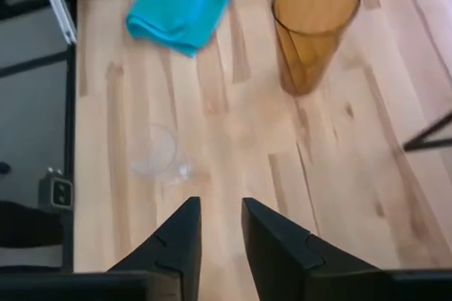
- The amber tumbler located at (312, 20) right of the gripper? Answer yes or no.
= Yes
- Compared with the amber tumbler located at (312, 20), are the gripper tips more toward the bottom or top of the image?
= Bottom
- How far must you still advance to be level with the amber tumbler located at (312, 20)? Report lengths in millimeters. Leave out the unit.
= 323
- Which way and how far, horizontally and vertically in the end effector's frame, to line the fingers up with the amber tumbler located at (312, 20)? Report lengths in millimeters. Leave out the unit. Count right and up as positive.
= [135, 93]
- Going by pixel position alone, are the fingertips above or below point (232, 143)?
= Below
